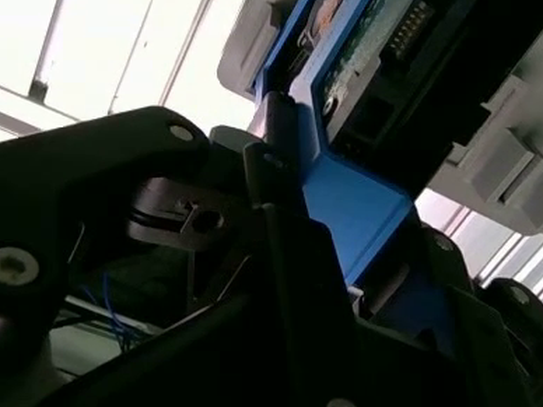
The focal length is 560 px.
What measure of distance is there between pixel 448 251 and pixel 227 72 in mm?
179

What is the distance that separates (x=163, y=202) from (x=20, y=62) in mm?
215

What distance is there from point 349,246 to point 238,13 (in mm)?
168

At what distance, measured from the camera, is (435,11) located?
111 millimetres

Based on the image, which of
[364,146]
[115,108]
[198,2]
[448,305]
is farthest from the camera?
[115,108]

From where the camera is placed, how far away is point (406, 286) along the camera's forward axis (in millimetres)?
119

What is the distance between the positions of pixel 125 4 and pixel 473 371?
0.24 m

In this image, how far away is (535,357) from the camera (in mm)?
109

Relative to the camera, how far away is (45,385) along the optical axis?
2.67 inches

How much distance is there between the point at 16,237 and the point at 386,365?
56mm

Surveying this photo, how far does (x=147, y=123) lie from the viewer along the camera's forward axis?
10.7cm

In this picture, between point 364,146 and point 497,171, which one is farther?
point 497,171

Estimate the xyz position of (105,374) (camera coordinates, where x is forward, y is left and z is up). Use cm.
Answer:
(6.8, 2.0, -2.1)

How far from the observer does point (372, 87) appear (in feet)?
0.39

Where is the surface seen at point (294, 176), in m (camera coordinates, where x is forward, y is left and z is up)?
(0.114, -0.005, 0.006)

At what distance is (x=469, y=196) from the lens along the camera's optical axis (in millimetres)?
304

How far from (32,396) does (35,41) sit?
0.25 m

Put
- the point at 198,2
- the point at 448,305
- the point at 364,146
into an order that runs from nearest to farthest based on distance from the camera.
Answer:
1. the point at 448,305
2. the point at 364,146
3. the point at 198,2

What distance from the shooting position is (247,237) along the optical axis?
9.8 cm

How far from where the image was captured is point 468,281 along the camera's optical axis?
0.11 meters

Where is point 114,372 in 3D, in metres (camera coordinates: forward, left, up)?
(0.068, 0.019, -0.021)

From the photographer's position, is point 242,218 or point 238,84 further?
point 238,84

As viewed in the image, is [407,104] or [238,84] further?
[238,84]
